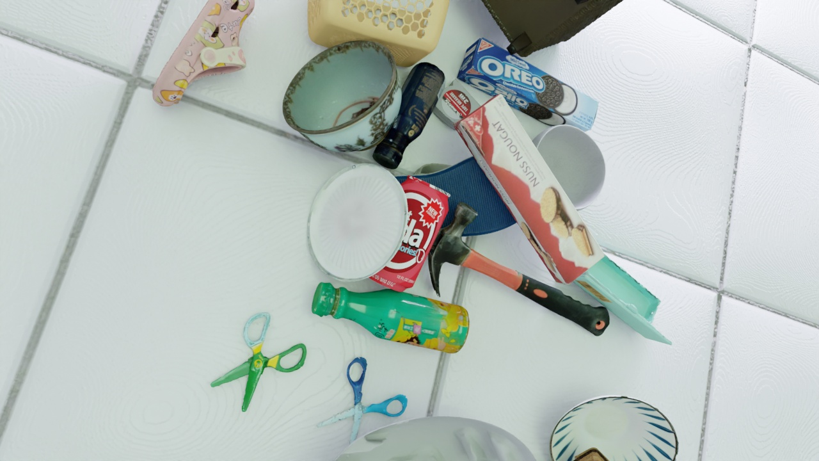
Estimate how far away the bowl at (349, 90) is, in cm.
78.2
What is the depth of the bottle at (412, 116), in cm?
84.1
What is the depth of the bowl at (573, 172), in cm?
91.7
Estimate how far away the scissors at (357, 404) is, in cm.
78.7
